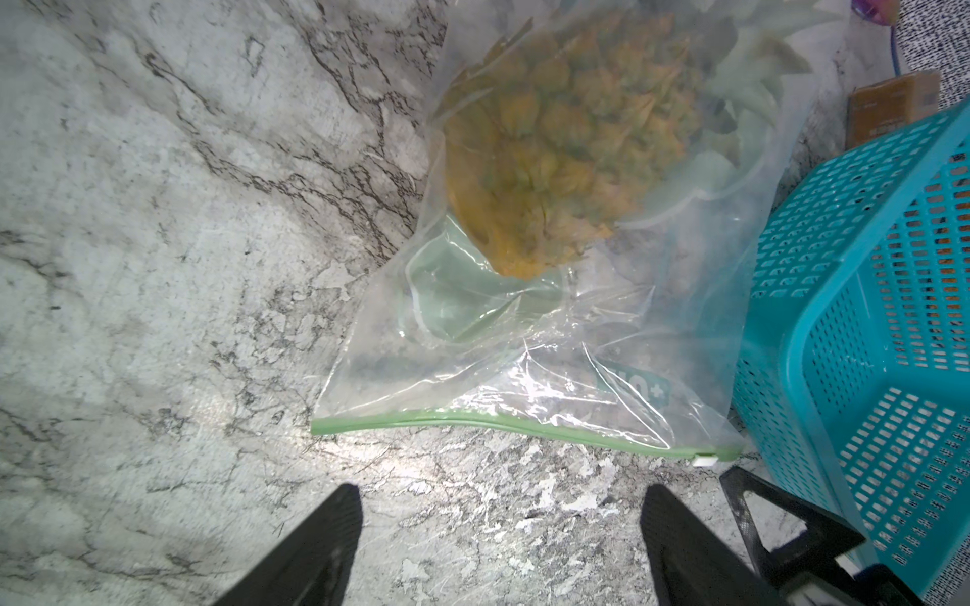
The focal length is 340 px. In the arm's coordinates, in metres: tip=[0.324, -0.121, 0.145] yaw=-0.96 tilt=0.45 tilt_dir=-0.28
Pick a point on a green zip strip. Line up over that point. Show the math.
Green zip strip: at (328, 425)
Where the gripper would land: (421, 351)
Gap right in the image ≈ -0.057 m
Gap up in the image ≈ -0.038 m
Image right, in the arm's axes = (cos(yaw), sin(yaw)) = (cos(-0.96), sin(-0.96)) = (0.574, -0.819)
Image up, in the arm's axes = (-sin(yaw), cos(yaw)) = (0.819, 0.574)
Move = gap right × image right + gap up × image up = -0.057 × (0.574, -0.819) + (-0.038) × (0.819, 0.574) = (-0.064, 0.025) m
Goal = tip + move = (0.324, -0.121) + (-0.064, 0.025) = (0.260, -0.096) m
Length of the move = √((-0.064)² + 0.025²) = 0.069 m
Lined up already (within 0.02 m)? 0.069 ≥ 0.02, so no
